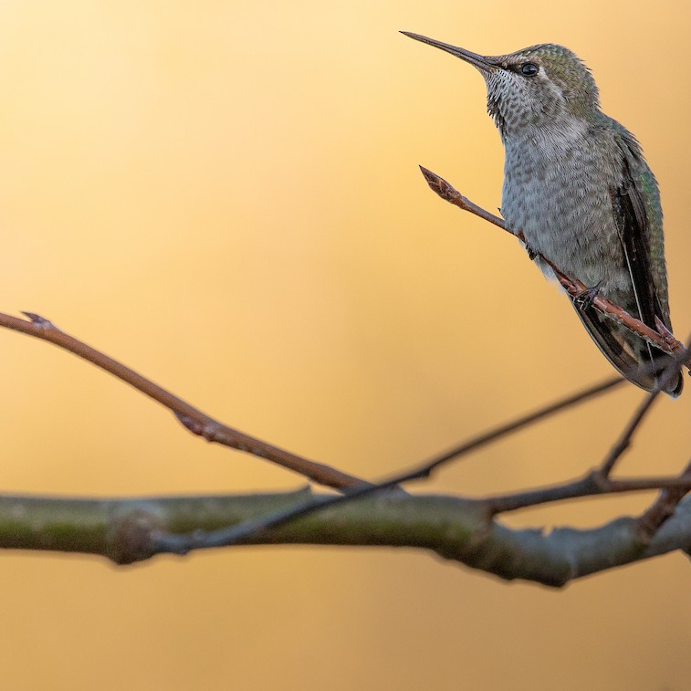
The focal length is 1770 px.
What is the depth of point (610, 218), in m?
0.39
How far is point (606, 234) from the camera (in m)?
0.39
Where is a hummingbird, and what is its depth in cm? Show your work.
Location: (579, 198)
Edges: (513, 54), (671, 395)
Size in the image = √((671 - 513)² + (395 - 54)²) = 376 px
Real size ≈ 8.3 cm
Distance from the camera = focal length · real size / size in the image = 1770 · 8.3 / 376 = 39.1 cm
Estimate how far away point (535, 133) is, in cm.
39.1
